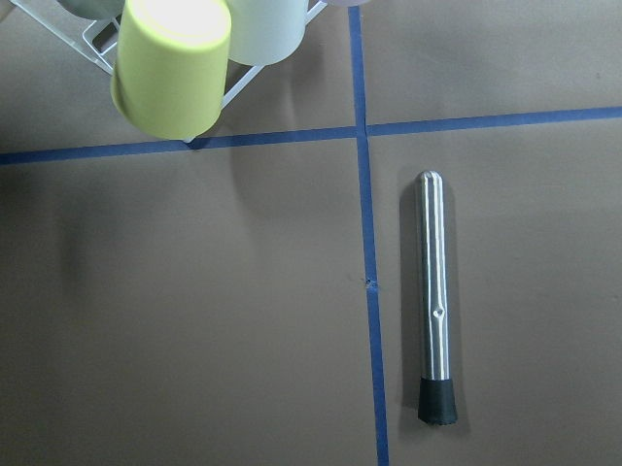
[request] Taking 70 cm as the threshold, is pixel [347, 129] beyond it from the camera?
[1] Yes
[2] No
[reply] 2
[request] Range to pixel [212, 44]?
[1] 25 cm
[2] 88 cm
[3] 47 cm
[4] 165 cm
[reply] 1
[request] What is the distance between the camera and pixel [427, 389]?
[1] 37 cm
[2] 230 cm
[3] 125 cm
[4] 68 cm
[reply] 1
